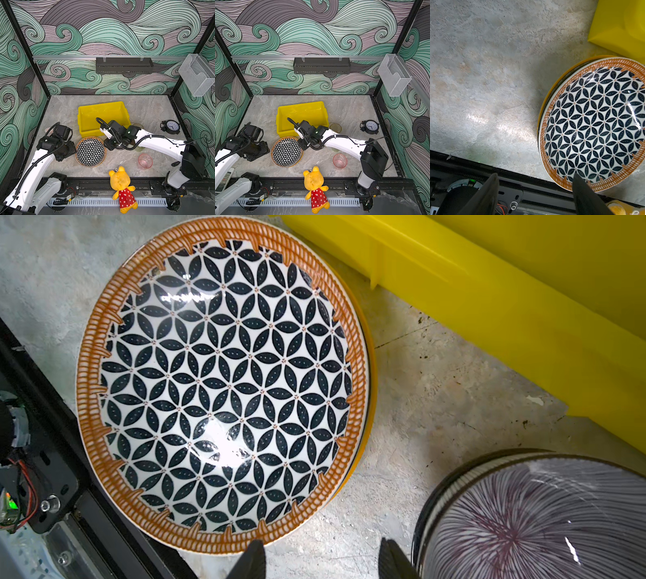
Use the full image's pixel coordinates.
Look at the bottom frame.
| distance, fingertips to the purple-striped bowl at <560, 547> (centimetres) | 14.2 |
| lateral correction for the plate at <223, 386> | left |
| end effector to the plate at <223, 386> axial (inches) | 5.2 |
